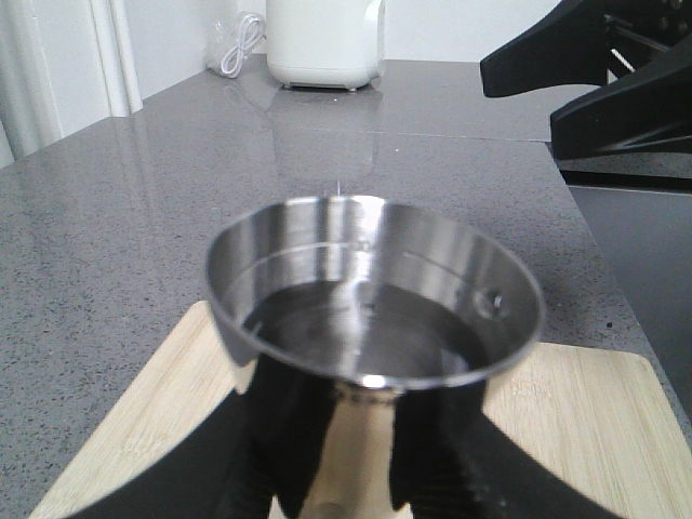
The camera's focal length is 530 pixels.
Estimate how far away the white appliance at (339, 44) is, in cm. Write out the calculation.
Real span ≈ 20.7 cm
Edge pixels: (267, 44), (383, 44)
Apparent span = 383 - 267 = 116 px
Depth = focal length × real span / apparent span = 530 × 20.7 / 116 = 94.6 cm
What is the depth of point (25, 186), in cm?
56.2
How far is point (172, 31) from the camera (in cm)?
96.5
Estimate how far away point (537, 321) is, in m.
0.071
